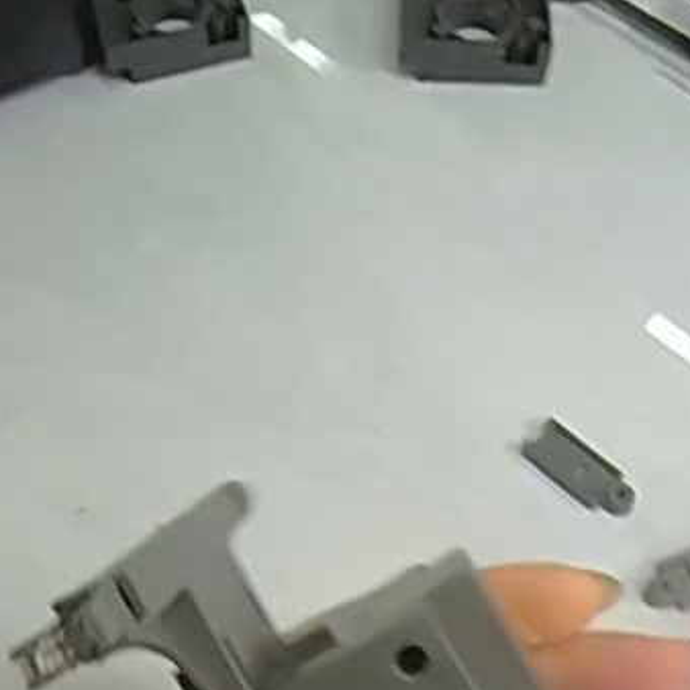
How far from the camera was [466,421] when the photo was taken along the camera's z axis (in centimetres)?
37.4

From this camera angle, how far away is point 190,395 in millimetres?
378

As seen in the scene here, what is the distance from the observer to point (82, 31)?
17.50 inches

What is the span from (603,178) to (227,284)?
142 millimetres

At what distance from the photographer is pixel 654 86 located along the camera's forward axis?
45.6 centimetres

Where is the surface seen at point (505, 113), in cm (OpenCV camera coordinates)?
(6.0, -8.7, 44.7)

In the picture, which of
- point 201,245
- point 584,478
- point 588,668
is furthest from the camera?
point 201,245

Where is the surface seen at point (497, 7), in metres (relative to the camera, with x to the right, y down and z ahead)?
(0.060, -0.134, 0.473)

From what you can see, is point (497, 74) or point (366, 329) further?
point (497, 74)

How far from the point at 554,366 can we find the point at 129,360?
5.46 inches

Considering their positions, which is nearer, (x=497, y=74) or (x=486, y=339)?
(x=486, y=339)

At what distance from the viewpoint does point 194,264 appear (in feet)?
1.313

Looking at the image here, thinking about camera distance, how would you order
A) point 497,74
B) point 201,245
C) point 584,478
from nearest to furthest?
point 584,478
point 201,245
point 497,74

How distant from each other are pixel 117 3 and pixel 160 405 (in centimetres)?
17.9

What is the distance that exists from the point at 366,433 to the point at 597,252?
109 millimetres

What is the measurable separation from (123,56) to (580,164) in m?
0.175

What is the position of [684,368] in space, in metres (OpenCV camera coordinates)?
(0.110, 0.008, 0.390)

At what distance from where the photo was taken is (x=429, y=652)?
185 millimetres

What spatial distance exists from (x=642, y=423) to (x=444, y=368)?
64mm

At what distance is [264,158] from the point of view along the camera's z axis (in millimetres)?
427

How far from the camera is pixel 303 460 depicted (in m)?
0.363

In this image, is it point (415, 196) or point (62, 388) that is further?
point (415, 196)

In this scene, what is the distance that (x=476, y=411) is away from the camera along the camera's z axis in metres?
0.375
